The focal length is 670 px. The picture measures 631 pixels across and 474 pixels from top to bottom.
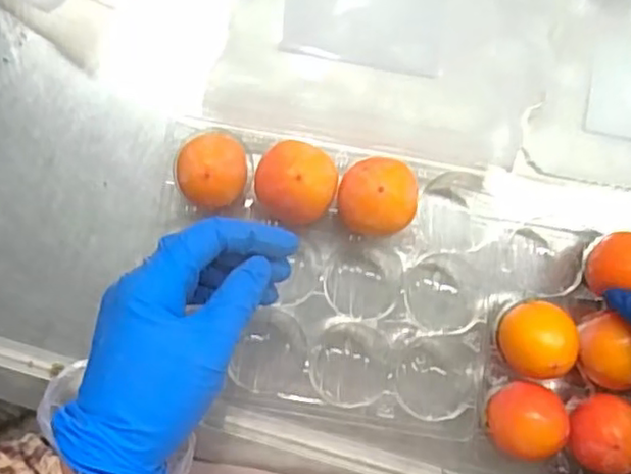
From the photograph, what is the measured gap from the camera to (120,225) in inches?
15.65

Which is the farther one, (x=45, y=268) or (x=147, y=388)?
(x=45, y=268)

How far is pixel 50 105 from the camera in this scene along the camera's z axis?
0.401 metres

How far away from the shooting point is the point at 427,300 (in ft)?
1.332

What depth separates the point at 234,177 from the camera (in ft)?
1.178

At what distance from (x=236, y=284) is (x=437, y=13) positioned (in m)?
0.210

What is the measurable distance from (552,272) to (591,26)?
0.494 feet

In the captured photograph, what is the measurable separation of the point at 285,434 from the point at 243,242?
147mm

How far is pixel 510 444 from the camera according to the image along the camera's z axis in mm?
361

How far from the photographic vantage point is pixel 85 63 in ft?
1.330

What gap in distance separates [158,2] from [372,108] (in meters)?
0.145

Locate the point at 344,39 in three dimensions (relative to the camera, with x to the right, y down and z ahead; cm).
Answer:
(1.7, -11.8, 40.2)

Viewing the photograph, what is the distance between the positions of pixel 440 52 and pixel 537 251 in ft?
0.433

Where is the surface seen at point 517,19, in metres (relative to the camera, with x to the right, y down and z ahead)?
(0.117, -0.126, 0.390)

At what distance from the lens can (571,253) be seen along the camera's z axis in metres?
0.402

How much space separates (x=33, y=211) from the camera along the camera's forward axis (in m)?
0.395

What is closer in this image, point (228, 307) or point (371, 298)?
point (228, 307)

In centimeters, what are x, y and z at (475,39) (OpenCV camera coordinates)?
(9.3, -11.5, 39.3)

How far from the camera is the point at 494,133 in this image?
38.3 centimetres

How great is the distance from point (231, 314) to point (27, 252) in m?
0.170

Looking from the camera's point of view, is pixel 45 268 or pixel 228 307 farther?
pixel 45 268
